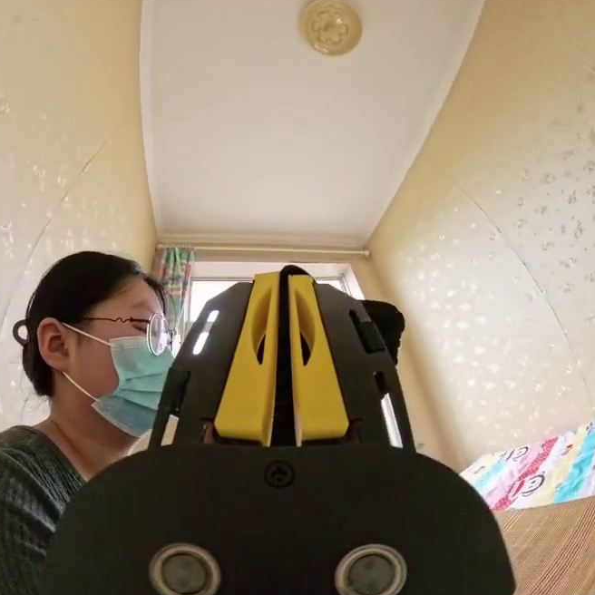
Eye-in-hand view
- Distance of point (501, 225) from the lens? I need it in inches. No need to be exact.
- Looks like 60 in.
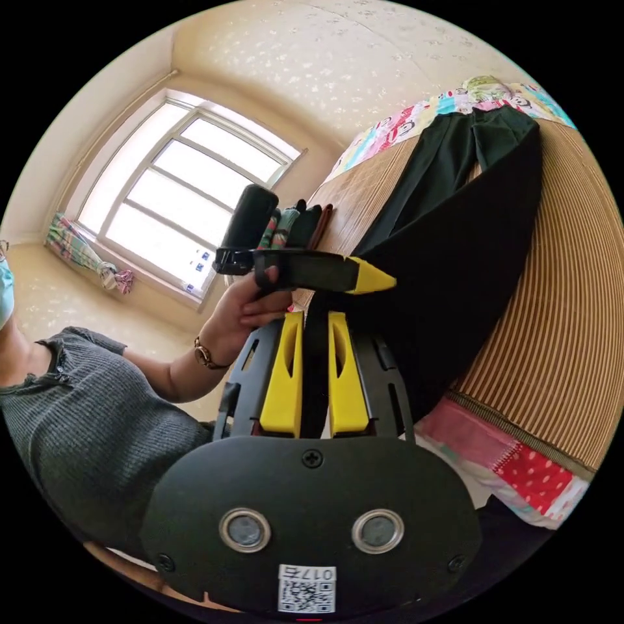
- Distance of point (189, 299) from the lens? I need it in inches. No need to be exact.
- Looks like 57 in.
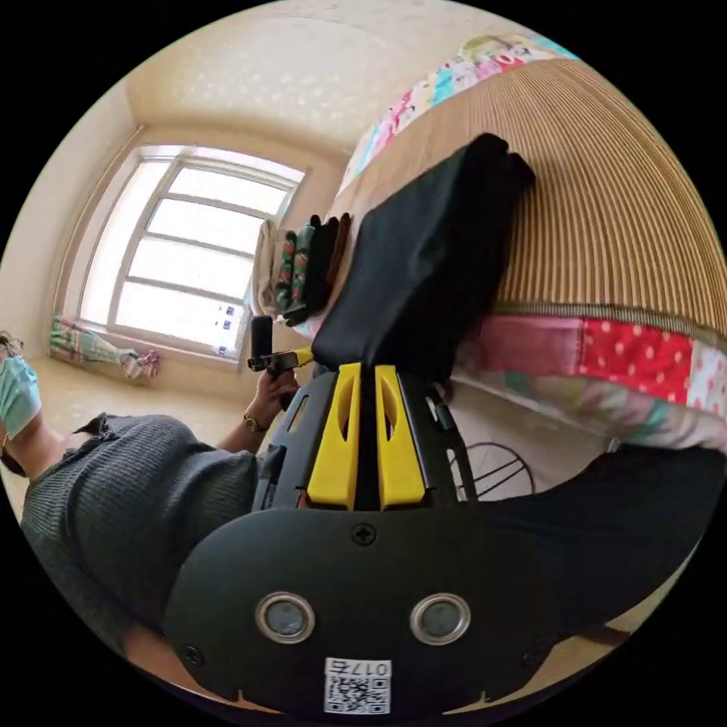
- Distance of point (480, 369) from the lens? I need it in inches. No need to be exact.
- Looks like 9 in.
